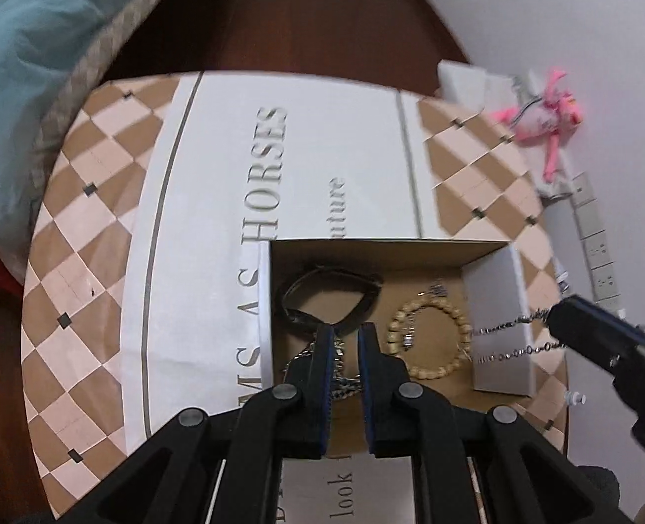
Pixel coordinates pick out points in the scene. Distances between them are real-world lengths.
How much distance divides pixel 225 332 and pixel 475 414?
0.603ft

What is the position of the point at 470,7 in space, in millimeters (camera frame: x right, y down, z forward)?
(618, -1097, 844)

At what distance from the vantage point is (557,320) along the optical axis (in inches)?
4.11

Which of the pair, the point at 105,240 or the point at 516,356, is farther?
the point at 105,240

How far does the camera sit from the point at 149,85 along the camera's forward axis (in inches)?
10.20

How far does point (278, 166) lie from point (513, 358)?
0.25 metres

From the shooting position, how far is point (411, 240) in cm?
18.3

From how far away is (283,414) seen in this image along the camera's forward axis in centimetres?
7.4

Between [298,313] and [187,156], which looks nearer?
[298,313]

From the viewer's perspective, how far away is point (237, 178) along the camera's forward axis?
248 mm

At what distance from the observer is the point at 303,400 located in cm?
7.9

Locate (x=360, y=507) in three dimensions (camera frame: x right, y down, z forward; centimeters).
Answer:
(2.7, 20.3, 18.9)

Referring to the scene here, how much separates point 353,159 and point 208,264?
0.16 metres

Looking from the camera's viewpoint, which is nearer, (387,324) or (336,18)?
(387,324)

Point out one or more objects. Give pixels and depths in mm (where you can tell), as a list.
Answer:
- black cord bracelet (329,293)
- checkered table (86,233): 209 mm
- wooden bead bracelet (431,337)
- silver chain necklace (508,325)
- open cardboard box (365,247): 185 mm

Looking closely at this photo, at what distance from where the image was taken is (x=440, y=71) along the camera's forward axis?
742mm

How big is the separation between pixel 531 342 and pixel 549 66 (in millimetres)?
953

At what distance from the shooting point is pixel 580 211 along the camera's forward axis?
0.61 meters
